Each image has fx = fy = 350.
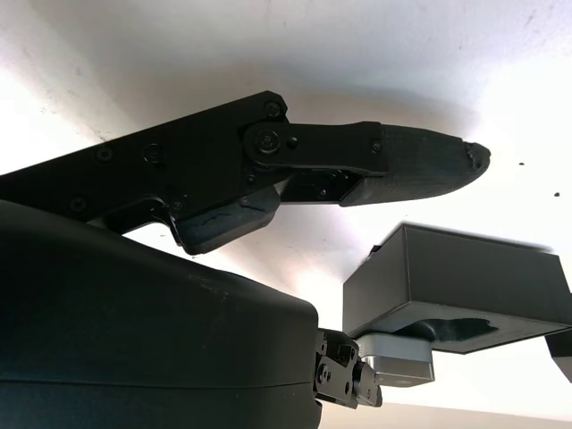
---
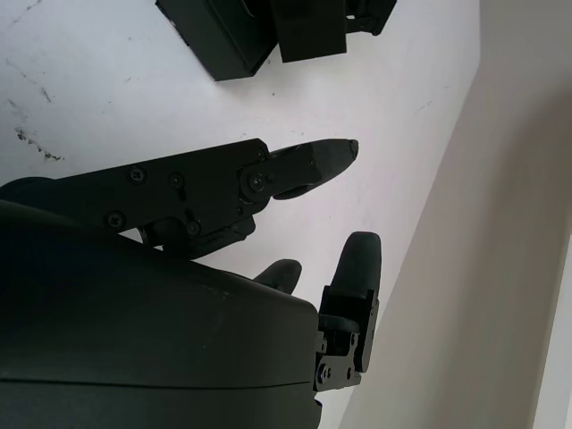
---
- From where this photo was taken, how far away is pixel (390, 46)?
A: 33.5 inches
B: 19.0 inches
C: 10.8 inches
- B
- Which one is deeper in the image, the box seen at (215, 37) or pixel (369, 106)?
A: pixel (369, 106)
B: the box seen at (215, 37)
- A
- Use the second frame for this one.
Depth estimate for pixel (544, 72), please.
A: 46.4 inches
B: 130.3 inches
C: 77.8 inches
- A
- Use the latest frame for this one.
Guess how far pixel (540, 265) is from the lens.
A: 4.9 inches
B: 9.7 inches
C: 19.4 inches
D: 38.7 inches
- D
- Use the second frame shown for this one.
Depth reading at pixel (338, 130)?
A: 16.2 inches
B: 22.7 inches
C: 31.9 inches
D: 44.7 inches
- A
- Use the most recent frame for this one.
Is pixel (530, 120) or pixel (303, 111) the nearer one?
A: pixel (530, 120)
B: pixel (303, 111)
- B
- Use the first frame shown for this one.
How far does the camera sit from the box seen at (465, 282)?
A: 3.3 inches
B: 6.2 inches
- B
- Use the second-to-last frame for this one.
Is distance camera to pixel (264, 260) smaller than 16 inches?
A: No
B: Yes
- B
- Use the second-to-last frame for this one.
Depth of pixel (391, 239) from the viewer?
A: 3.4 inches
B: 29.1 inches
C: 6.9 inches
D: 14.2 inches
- C
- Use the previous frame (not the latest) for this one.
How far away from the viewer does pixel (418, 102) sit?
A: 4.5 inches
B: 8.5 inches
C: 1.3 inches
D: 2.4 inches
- A
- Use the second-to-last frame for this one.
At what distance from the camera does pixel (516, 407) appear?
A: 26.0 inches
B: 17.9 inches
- A
